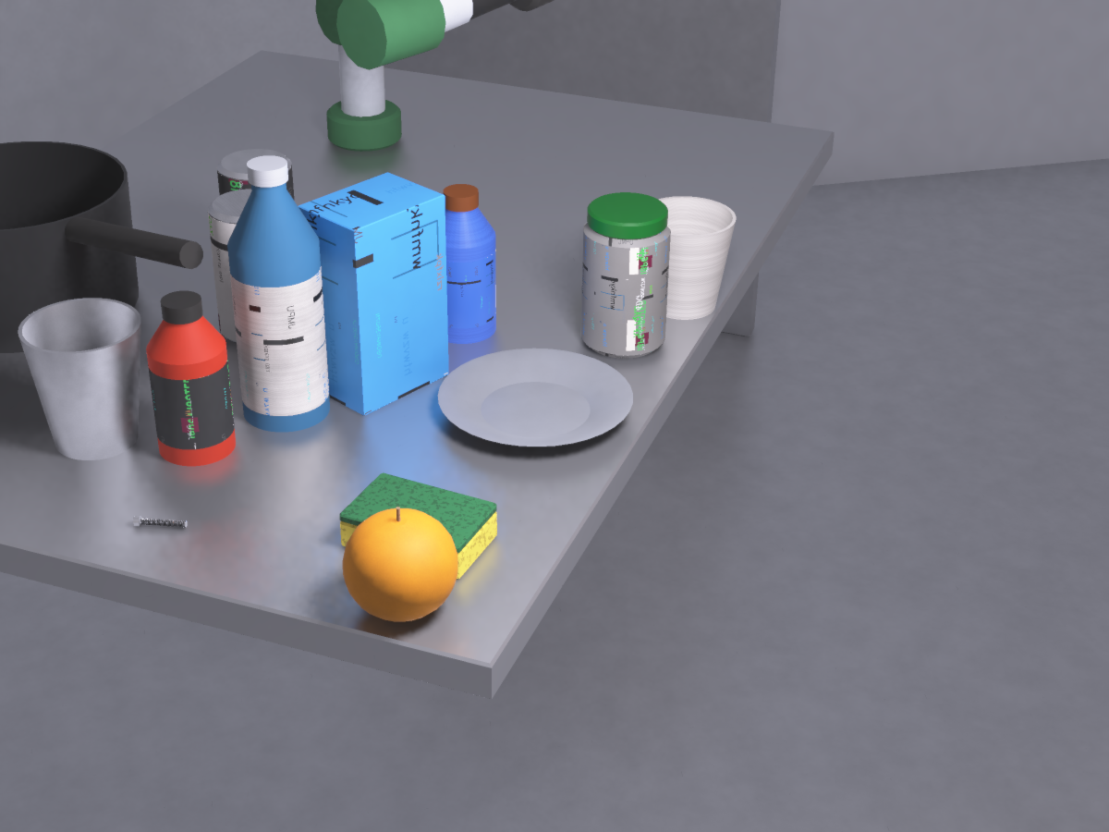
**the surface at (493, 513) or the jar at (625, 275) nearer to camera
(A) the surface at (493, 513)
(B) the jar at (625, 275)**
A

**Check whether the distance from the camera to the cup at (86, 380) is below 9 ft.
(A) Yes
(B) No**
A

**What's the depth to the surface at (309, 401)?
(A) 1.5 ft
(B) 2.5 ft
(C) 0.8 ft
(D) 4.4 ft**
D

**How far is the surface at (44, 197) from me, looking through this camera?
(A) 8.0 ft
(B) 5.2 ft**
B

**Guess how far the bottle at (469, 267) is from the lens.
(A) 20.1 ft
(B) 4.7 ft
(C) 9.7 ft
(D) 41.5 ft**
B

